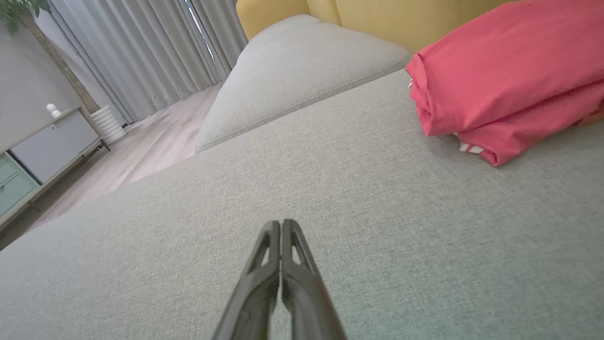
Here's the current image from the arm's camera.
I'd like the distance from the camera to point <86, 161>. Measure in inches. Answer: 109.3 in
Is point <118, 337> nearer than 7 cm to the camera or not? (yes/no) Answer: No
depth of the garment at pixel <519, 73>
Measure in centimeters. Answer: 21.8 cm
